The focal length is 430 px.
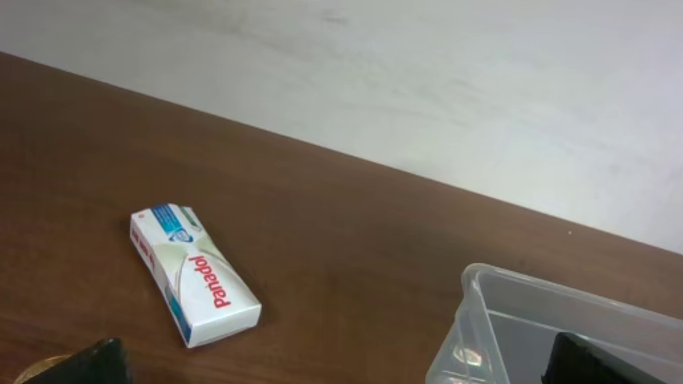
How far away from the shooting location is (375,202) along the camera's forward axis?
0.528 m

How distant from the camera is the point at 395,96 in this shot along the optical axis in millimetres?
588

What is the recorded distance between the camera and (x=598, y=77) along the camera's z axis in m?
0.567

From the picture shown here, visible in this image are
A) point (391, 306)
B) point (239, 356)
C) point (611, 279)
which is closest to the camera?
point (239, 356)

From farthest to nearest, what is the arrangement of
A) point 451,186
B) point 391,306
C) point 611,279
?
point 451,186 > point 611,279 > point 391,306

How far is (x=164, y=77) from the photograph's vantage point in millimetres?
587

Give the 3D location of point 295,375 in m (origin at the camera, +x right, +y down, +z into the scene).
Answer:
(-0.030, 0.122, 0.283)

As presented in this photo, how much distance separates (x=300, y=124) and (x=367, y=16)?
0.166m

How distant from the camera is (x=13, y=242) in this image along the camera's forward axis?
1.015 feet

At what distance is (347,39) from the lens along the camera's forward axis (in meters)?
0.558

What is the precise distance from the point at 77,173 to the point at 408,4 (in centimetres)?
41.5

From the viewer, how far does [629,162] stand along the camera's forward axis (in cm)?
61.8

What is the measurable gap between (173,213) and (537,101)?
0.487 metres

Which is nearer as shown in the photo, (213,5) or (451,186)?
(213,5)

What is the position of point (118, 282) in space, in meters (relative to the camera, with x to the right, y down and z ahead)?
(-0.160, 0.065, 0.308)

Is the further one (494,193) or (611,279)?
(494,193)

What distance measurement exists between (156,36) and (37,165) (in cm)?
24.8

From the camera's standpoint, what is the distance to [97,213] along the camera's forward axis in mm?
364

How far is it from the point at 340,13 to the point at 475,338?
44.1 centimetres

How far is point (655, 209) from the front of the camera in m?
0.650

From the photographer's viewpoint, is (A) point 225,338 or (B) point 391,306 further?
(B) point 391,306

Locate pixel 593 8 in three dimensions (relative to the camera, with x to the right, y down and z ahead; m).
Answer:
(0.309, -0.225, 0.531)

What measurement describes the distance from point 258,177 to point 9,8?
39.7 centimetres
